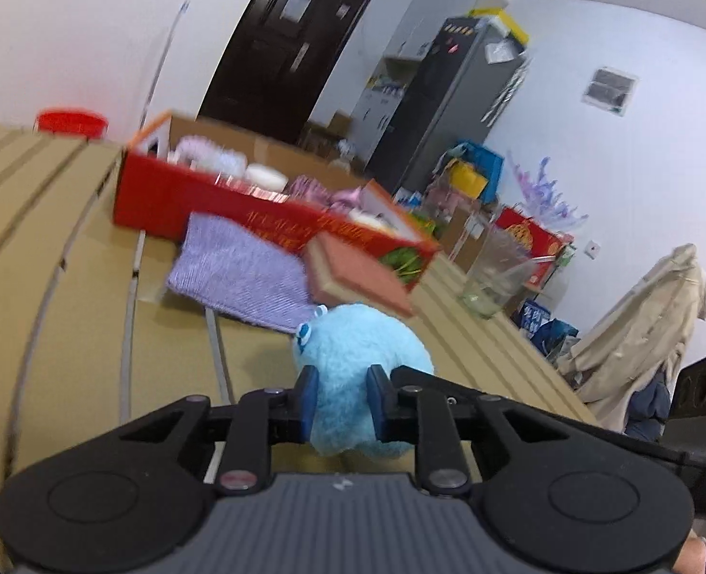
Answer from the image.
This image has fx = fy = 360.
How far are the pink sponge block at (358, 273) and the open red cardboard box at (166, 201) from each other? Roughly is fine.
roughly 17 cm

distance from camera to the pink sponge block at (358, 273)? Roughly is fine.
Roughly 29 cm.

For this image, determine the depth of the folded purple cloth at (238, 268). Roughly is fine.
Close to 24 cm.

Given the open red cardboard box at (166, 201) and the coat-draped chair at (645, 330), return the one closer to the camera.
That would be the open red cardboard box.

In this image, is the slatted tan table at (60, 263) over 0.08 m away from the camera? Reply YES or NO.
YES

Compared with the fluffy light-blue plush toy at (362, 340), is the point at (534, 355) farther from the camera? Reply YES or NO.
YES

